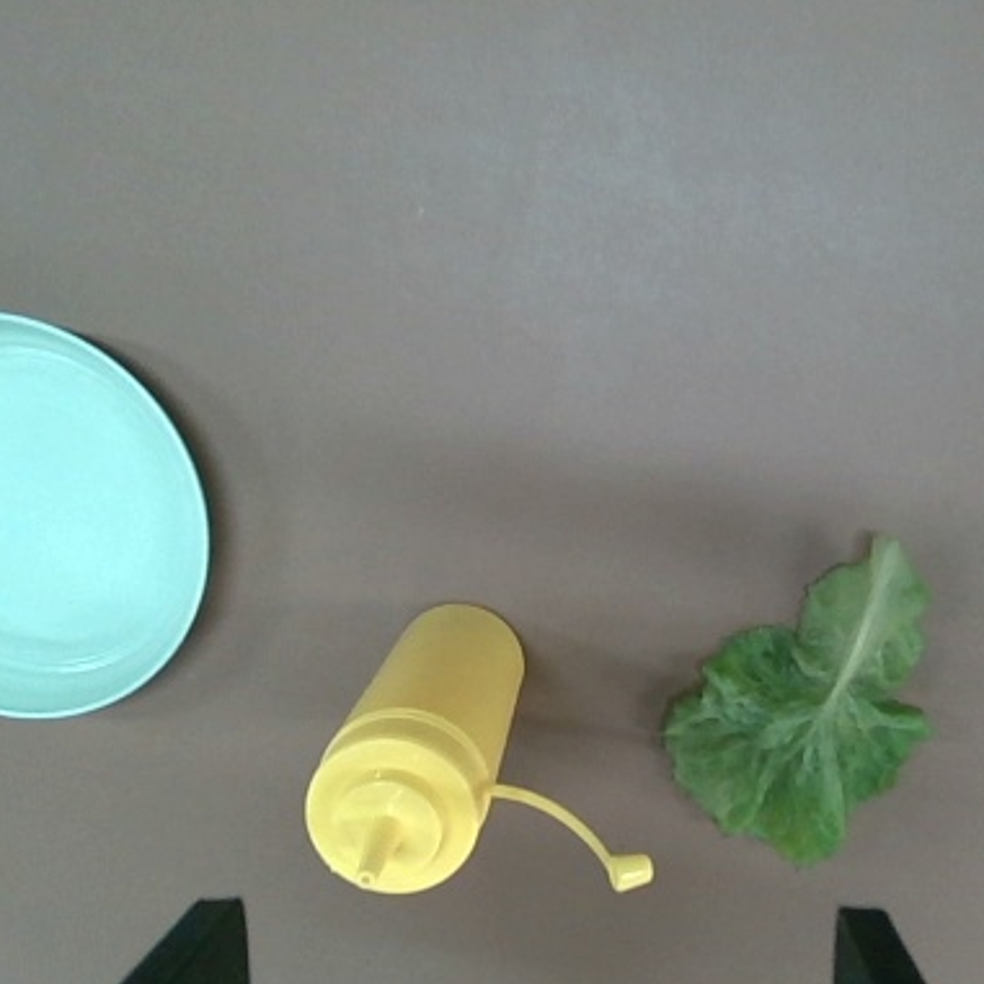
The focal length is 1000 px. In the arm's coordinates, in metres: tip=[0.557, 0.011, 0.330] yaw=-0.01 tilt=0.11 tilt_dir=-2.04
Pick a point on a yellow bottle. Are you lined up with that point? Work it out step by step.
Yellow bottle: at (406, 783)
Spot straight below the gripper: (619, 543)
Offset right in the image: about -0.067 m
Offset up in the image: about -0.052 m
Image right, in the arm's axes = (cos(yaw), sin(yaw)) = (cos(-0.01), sin(-0.01)) = (1.000, -0.010)
Image up, in the arm's axes = (-sin(yaw), cos(yaw)) = (0.010, 1.000)
Move = offset right * image right + offset up * image up = -0.067 * (1.000, -0.010) + (-0.052) * (0.010, 1.000) = (-0.068, -0.051) m
Goal = tip + move = (0.557, 0.011) + (-0.068, -0.051) = (0.489, -0.040) m
Distance to move = sqrt((-0.068)^2 + (-0.051)^2) = 0.085 m
Lined up (within 0.02 m)? 0.085 >= 0.02, so no
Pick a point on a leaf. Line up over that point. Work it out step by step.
Leaf: at (791, 732)
Spot straight below the gripper: (619, 543)
Offset right in the image: about 0.084 m
Offset up in the image: about -0.091 m
Image right, in the arm's axes = (cos(yaw), sin(yaw)) = (cos(-0.01), sin(-0.01)) = (1.000, -0.010)
Image up, in the arm's axes = (-sin(yaw), cos(yaw)) = (0.010, 1.000)
Move = offset right * image right + offset up * image up = 0.084 * (1.000, -0.010) + (-0.091) * (0.010, 1.000) = (0.083, -0.092) m
Goal = tip + move = (0.557, 0.011) + (0.083, -0.092) = (0.640, -0.081) m
Distance to move = sqrt(0.083^2 + (-0.092)^2) = 0.124 m
Lined up before moving (within 0.02 m)? 0.124 >= 0.02, so no
